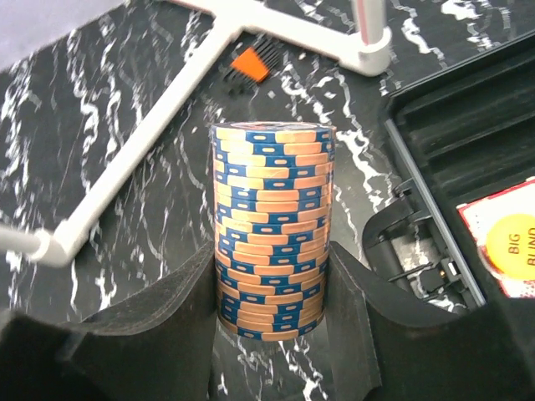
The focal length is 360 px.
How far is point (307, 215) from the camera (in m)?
0.108
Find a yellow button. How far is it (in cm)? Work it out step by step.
Location: (526, 246)
Edge pixels: (525, 214), (525, 280)
Span in pixels = 280 - 214 = 66 px
Physical span ≈ 4.8 cm
Distance from the camera = focal length · physical span / span in pixels = 360 · 4.8 / 66 = 26.2 cm
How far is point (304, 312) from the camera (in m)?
0.117
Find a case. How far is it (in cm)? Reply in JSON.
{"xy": [501, 121], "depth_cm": 32.3}
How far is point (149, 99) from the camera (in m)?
0.478
